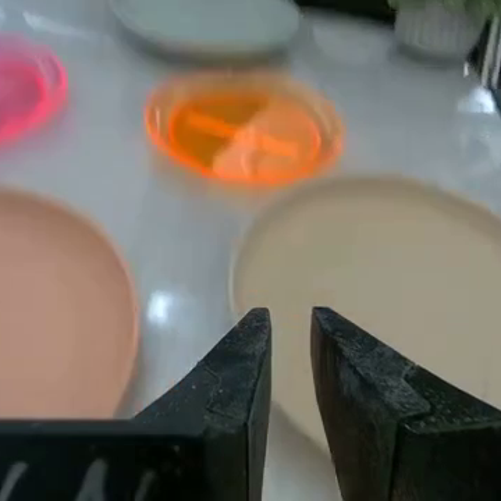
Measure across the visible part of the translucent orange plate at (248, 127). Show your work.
Physical size ≈ 15.6 cm
Opposite edges: (146, 129), (341, 129)
Size in pixels = 341 - 146 = 195 px
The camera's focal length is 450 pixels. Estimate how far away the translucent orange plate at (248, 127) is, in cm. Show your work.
Depth = focal length · physical size / size in pixels = 450 · 15.6 / 195 = 36.0 cm
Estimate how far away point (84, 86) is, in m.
0.38
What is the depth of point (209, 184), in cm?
32.1
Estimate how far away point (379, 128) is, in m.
0.40
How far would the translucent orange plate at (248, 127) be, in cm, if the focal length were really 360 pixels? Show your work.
Depth = focal length · physical size / size in pixels = 360 · 15.6 / 195 = 28.8 cm
